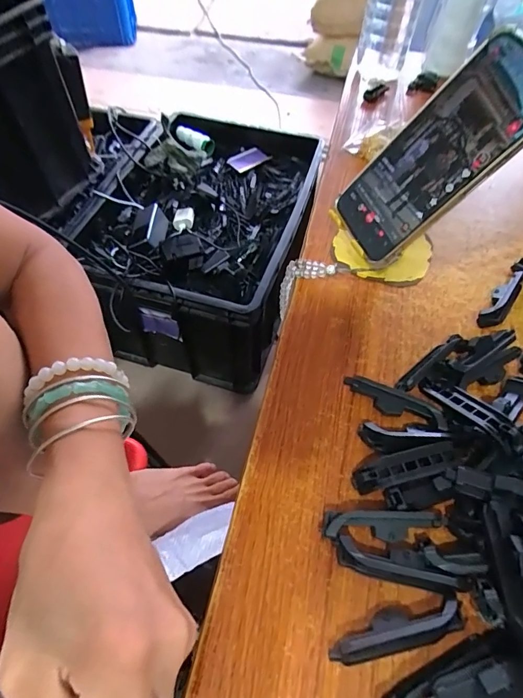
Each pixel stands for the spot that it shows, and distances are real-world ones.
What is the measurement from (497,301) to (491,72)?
17.1 cm

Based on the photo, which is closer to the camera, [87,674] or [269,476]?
[87,674]

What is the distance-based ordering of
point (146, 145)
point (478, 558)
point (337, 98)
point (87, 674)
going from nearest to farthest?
1. point (87, 674)
2. point (478, 558)
3. point (146, 145)
4. point (337, 98)

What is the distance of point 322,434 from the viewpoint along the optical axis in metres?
0.298

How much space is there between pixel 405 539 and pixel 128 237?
0.839m

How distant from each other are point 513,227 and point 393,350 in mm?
223

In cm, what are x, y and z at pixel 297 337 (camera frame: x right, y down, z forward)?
(3.0, -1.0, 34.8)

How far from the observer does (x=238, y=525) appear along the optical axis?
262mm

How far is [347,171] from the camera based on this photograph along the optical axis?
47.7 centimetres

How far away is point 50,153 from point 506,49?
765 millimetres

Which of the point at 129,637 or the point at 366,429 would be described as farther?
the point at 366,429

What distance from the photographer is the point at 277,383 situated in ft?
1.051

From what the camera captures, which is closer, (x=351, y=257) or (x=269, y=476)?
(x=269, y=476)

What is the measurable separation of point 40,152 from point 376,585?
86.9cm

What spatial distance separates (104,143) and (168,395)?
26.81 inches

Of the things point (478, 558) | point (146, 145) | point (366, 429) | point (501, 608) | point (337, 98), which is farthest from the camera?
point (337, 98)

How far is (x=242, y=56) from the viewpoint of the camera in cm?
210.4

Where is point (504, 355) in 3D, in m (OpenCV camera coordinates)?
(0.187, 0.005, 0.321)

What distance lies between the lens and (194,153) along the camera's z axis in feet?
3.372

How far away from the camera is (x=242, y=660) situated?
0.222 meters

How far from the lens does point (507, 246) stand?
0.420 m

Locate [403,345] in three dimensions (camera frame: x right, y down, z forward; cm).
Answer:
(11.7, -0.3, 34.4)

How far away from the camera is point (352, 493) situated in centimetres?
27.3
